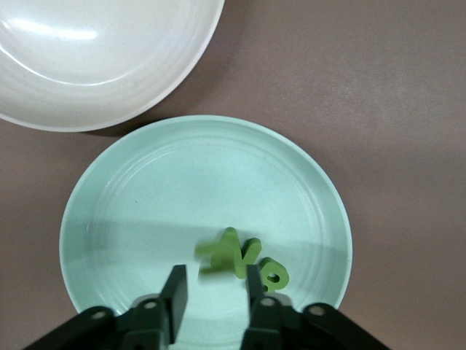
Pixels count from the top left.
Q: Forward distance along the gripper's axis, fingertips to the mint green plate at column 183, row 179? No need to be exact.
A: 46 mm from the fingertips.
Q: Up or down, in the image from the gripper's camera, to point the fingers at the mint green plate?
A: Camera frame says up.
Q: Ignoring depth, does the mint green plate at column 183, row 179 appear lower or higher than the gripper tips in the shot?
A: The mint green plate at column 183, row 179 is higher in the shot.
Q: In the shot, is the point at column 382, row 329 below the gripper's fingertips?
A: Yes.
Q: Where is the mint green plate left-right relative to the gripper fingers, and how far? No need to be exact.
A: For the mint green plate: 25 mm to the left.
